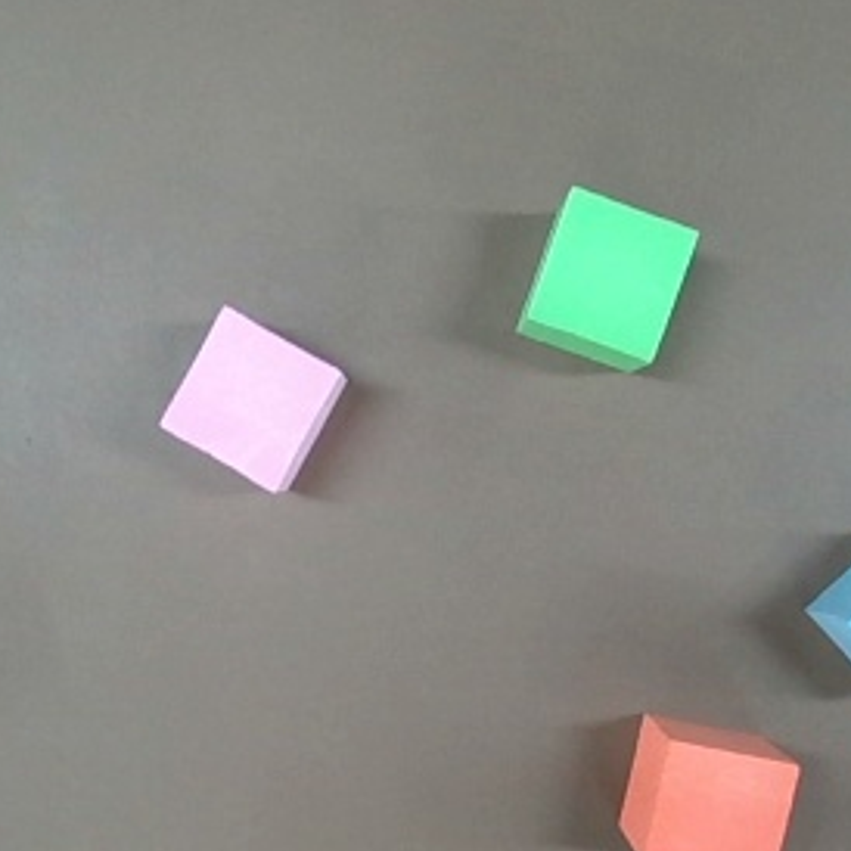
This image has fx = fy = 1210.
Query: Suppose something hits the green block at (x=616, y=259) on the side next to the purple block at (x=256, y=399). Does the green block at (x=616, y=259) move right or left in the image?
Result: right
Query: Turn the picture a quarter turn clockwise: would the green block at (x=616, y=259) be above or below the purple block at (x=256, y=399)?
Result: below
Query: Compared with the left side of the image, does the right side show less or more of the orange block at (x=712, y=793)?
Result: more
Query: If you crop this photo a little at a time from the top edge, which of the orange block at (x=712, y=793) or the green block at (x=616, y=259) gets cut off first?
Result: the green block
